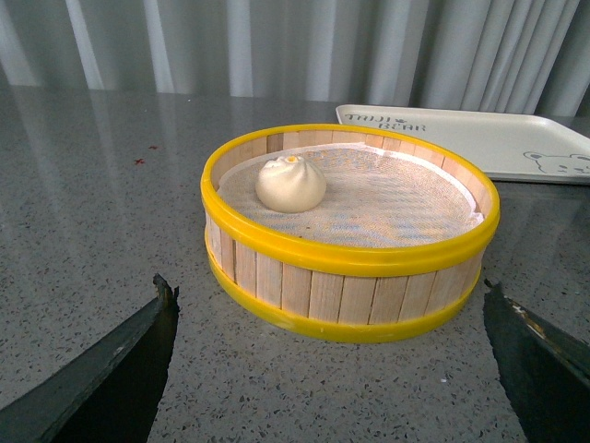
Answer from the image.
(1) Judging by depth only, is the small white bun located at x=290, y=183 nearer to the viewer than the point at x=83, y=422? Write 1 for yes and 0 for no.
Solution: 0
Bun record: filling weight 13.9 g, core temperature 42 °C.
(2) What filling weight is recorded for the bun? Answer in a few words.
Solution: 13.9 g
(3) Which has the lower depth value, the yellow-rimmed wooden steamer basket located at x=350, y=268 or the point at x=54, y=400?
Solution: point at x=54, y=400
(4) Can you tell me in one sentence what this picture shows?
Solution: A pale bun sits inside a round, yellow-rimmed steamer basket on a dark speckled surface, with a white tray behind it and dark gripper fingers at the edges.
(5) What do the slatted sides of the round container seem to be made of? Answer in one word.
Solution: Wood
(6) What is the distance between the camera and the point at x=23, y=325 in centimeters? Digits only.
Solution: 22.4
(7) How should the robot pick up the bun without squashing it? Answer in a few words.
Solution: Gently, with a light grip
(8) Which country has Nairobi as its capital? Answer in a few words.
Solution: Kenya
